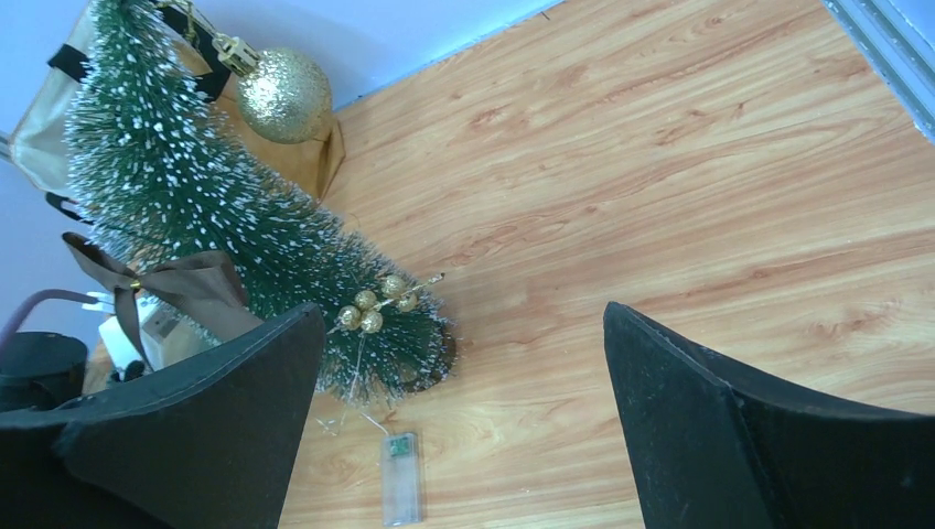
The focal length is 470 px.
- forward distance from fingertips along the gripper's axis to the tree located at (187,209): 5 centimeters
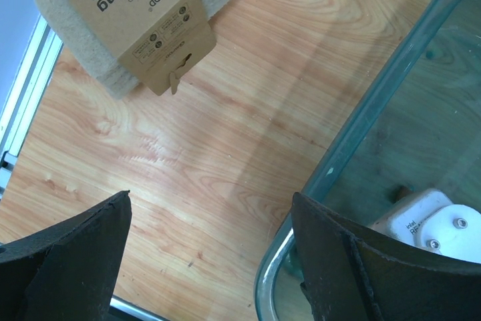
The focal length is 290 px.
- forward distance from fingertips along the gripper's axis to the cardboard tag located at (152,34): 12 centimeters
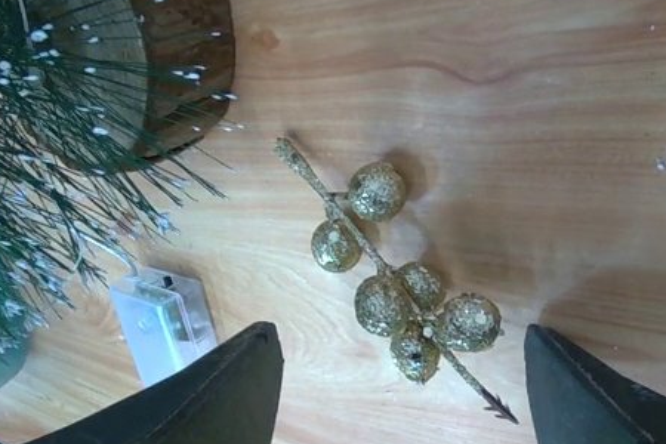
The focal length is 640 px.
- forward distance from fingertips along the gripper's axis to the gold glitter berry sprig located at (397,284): 1 centimeter
